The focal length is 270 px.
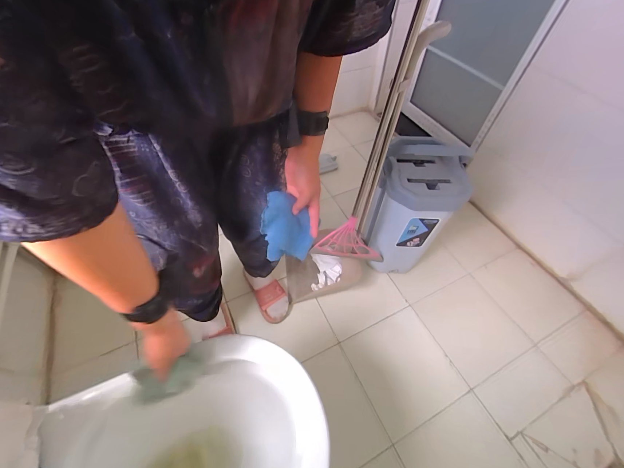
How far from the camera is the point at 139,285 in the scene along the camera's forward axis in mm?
332

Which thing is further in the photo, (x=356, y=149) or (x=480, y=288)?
(x=356, y=149)

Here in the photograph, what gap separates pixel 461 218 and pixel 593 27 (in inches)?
27.98

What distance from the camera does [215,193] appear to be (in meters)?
0.590

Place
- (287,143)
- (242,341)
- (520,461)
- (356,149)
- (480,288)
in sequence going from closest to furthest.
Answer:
1. (287,143)
2. (242,341)
3. (520,461)
4. (480,288)
5. (356,149)

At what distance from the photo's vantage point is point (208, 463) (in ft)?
1.793

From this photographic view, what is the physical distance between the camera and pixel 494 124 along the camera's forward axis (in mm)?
1058

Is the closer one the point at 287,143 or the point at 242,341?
the point at 287,143

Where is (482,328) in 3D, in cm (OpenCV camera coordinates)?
(58.1, 32.1, 91.6)

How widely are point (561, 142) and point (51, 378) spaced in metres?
1.885

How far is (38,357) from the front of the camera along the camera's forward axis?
0.830 metres

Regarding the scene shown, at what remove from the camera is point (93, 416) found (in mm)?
469

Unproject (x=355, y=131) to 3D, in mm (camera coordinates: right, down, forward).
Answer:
(271, -638, 1679)

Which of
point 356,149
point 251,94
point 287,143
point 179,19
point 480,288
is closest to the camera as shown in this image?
point 179,19

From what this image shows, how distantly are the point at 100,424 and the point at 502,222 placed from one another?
134.0cm

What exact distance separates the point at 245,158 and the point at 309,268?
599 mm

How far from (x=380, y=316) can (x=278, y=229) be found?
0.656 meters

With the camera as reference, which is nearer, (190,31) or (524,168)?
(190,31)

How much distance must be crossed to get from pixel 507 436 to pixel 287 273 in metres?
0.816

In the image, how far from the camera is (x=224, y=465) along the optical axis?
54.4cm

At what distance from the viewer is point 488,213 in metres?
1.153

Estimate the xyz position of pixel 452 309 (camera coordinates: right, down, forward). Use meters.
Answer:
(0.533, 0.286, 1.021)

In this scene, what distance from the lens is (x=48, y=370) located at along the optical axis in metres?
0.829
